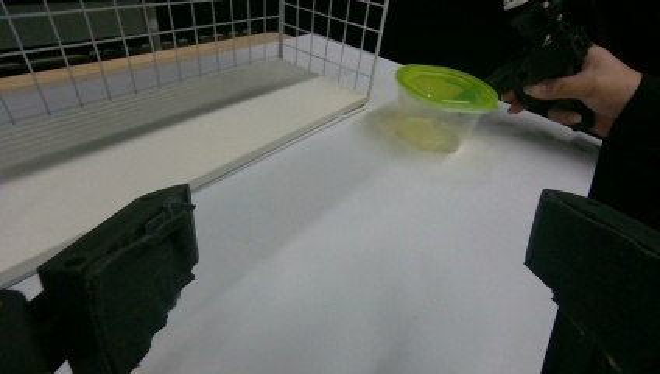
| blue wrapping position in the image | not in frame |
